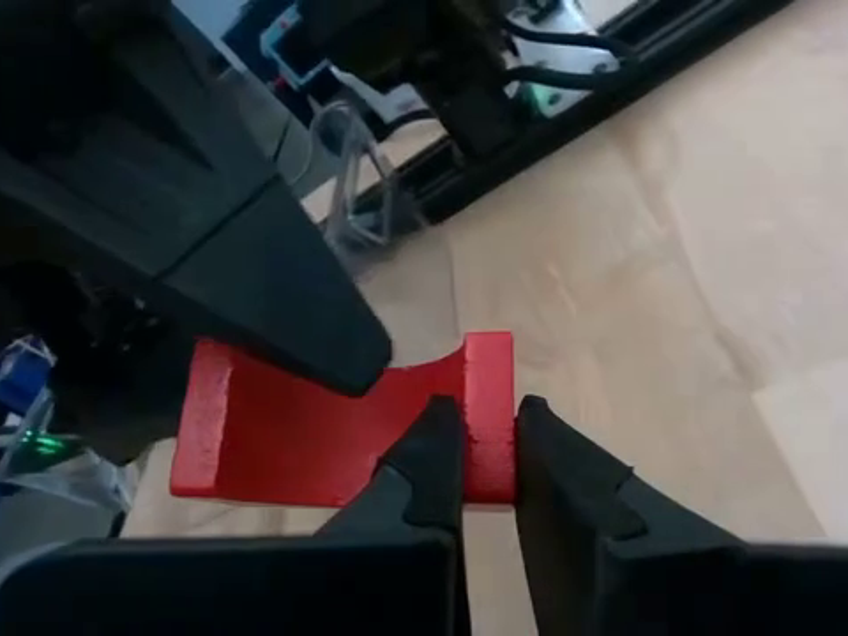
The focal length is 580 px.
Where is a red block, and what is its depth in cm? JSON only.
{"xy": [285, 442], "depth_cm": 11.0}
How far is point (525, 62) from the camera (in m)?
0.36
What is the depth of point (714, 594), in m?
0.04
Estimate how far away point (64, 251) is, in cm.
8.8
